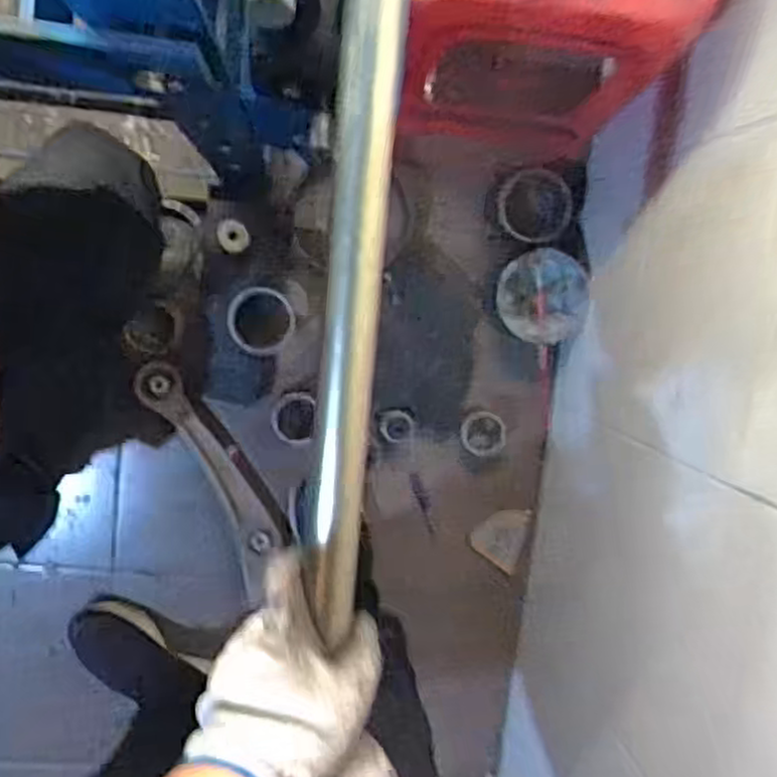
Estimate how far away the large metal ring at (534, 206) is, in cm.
105.8
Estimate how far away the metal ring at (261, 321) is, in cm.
102.3
